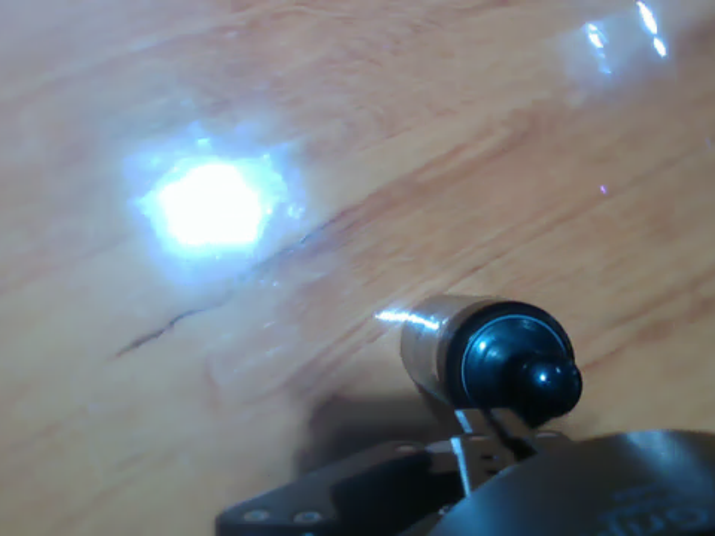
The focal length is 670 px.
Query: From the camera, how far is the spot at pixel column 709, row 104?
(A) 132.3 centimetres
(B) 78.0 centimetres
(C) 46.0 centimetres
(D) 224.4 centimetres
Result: C
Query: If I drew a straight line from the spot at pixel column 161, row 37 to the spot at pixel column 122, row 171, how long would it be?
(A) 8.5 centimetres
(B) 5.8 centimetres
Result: A
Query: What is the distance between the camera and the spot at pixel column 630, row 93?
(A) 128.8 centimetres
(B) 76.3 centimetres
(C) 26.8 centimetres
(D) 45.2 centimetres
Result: D
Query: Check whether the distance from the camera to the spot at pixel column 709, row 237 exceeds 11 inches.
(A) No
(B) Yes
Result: B
